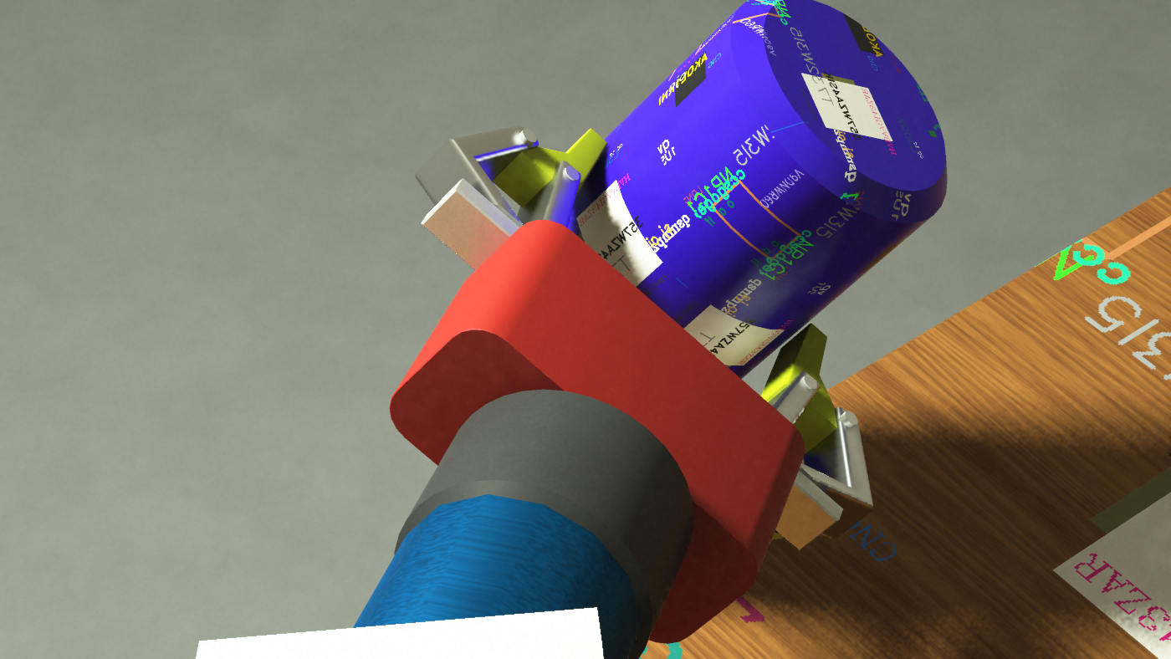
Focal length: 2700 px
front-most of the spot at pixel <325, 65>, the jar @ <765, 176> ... The jar @ <765, 176>
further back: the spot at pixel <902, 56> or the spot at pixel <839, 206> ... The spot at pixel <902, 56>
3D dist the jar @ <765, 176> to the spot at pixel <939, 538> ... 171 millimeters
